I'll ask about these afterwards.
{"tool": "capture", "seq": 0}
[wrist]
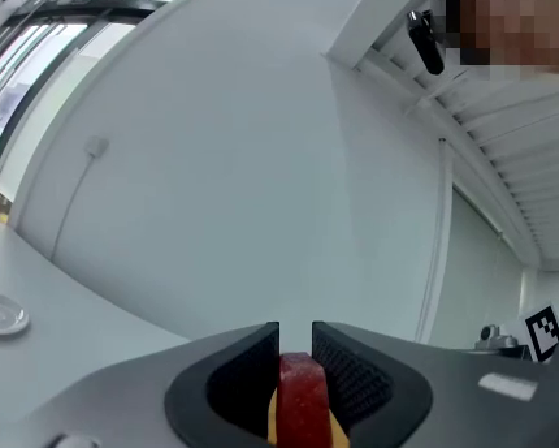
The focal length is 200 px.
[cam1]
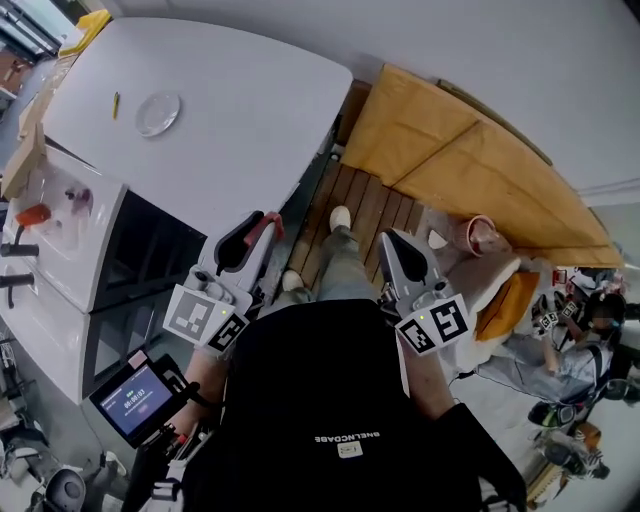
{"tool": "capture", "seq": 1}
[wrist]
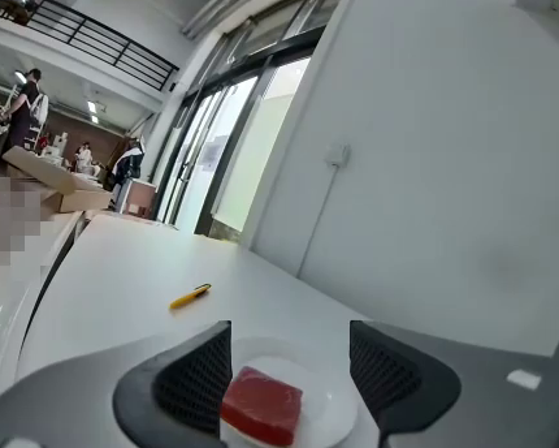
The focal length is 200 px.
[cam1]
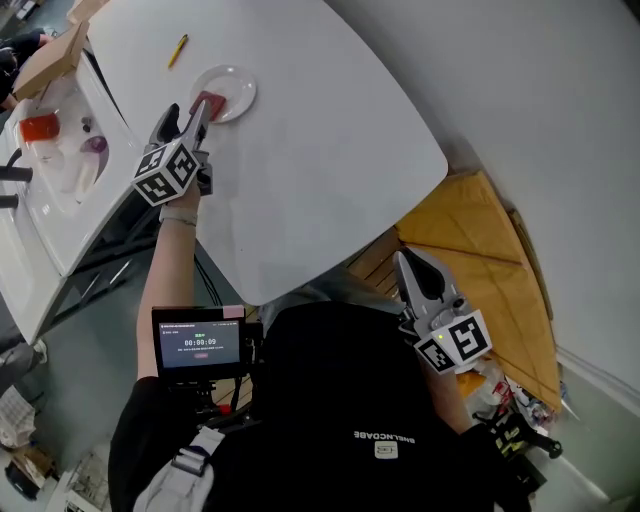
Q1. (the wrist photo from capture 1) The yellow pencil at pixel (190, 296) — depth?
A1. 28.1cm

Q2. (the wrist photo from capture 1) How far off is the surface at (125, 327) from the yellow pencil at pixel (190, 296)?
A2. 11.5cm

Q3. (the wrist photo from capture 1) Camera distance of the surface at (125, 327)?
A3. 17.1cm

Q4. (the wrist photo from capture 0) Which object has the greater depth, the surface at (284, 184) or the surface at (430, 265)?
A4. the surface at (430, 265)

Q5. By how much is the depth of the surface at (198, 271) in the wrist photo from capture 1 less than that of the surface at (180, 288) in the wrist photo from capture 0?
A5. 27.5cm

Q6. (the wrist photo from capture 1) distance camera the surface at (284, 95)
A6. 158.2cm

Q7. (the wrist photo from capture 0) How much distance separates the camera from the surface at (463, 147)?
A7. 115.4cm

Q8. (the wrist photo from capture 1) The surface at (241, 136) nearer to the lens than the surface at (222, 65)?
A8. yes

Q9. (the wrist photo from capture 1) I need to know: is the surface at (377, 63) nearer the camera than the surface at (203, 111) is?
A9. yes

